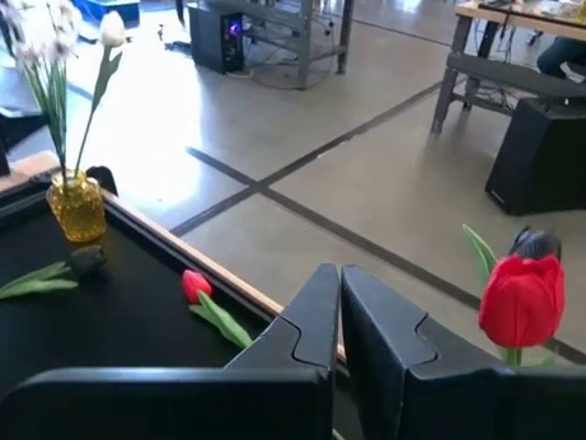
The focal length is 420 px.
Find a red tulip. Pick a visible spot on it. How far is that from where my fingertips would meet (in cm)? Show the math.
Where the fingertips would meet: at (347, 285), depth ≈ 10.9 cm
Red tulip: at (523, 299), depth ≈ 17.7 cm
Ahead = object depth - fingertip depth = 17.7 - 10.9 = 6.8 cm
Right of the fingertips ≈ 8.2 cm
Down from the fingertips ≈ 1.8 cm
Distance = √(ahead² + right² + down²) = √(6.8² + 8.2² + 1.8²) = 10.8 cm
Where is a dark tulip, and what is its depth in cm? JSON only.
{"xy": [85, 262], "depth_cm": 56.7}
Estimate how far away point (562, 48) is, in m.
2.984
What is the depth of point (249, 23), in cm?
354.5
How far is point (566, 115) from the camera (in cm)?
186.7
